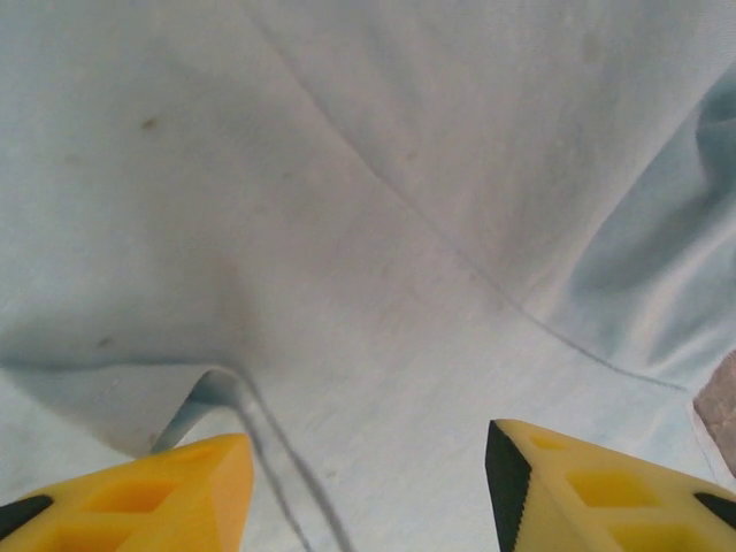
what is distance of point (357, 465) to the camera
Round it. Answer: 13 cm from the camera.
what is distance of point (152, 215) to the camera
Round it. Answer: 9 cm from the camera.
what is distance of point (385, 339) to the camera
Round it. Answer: 12 cm from the camera.
